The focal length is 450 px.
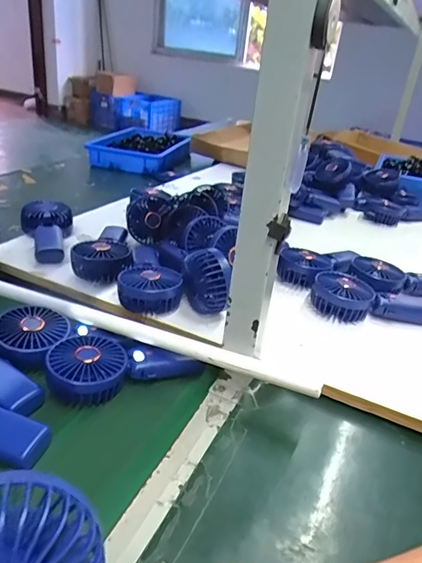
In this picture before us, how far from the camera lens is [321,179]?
1.056 metres

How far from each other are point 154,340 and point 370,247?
614mm

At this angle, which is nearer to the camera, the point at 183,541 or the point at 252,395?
the point at 183,541

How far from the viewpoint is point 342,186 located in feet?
3.433

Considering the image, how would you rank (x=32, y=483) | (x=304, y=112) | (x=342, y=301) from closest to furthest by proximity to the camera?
1. (x=32, y=483)
2. (x=304, y=112)
3. (x=342, y=301)

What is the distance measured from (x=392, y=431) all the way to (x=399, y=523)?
11.2 cm

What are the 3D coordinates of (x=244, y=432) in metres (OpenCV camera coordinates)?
(0.035, 0.158, 0.467)

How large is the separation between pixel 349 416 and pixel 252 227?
0.822ft

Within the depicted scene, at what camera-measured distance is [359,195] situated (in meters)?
1.169

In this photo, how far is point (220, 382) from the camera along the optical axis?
523 millimetres

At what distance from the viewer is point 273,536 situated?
36.9 centimetres

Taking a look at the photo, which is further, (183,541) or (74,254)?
(74,254)

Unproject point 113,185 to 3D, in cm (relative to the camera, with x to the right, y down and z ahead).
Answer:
(-27.2, -26.9, 124.9)

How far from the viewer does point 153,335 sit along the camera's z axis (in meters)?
0.526

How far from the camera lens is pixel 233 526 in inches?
14.58

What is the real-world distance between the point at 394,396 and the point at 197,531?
0.865ft

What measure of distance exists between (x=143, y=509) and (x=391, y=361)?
0.347 meters

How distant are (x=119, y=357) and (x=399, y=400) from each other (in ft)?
1.043

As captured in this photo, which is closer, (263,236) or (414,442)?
(263,236)

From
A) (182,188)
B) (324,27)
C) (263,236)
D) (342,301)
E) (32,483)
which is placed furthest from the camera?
(182,188)

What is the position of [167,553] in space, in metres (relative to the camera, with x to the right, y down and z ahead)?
(-0.034, 0.210, 0.344)

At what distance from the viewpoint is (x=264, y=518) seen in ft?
1.251

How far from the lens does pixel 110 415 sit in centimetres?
50.6
